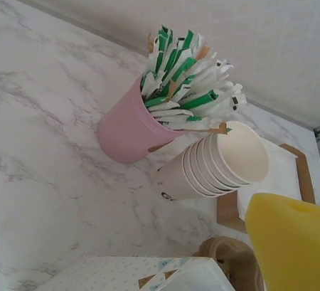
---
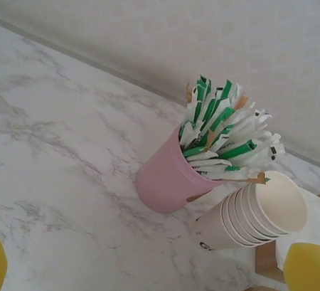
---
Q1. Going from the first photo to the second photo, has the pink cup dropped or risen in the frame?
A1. dropped

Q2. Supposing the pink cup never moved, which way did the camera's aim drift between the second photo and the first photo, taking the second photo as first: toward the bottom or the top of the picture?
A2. the bottom

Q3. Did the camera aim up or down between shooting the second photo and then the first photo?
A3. down

